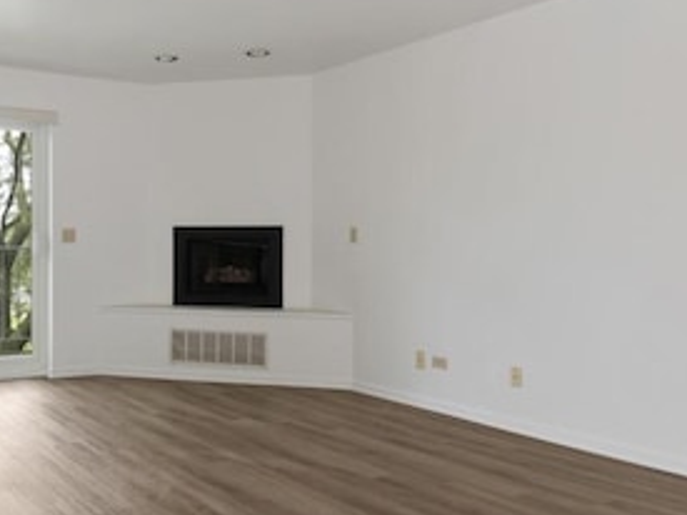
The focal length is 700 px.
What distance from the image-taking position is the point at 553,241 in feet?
15.2

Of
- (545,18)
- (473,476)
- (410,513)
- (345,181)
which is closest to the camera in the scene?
(410,513)

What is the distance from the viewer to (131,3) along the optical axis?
402cm

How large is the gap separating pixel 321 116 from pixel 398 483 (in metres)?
3.46

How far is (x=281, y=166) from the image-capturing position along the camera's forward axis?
6.19 meters

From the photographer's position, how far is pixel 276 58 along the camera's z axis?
220 inches

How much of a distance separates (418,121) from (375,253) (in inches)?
41.0

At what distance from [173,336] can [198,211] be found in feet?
3.77

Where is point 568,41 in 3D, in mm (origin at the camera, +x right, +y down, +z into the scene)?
(1239, -1266, 4535)

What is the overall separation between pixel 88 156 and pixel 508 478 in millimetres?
4117

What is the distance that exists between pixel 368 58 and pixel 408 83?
0.49 metres

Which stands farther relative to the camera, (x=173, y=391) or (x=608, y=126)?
(x=173, y=391)

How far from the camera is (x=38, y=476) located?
3225mm

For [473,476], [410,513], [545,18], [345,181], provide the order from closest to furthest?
[410,513], [473,476], [545,18], [345,181]

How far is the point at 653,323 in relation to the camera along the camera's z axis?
13.8 feet

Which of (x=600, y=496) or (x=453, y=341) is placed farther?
(x=453, y=341)

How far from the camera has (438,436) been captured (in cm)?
454

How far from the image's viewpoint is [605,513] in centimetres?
342

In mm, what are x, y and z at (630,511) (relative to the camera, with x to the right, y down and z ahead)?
(1196, 1113, 3477)

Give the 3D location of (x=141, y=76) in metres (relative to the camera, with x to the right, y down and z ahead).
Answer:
(-1.76, -1.58, 5.83)

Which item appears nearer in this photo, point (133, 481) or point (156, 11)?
point (133, 481)

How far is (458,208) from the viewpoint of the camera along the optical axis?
5.11 m

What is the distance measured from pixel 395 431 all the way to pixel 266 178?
2.59 m
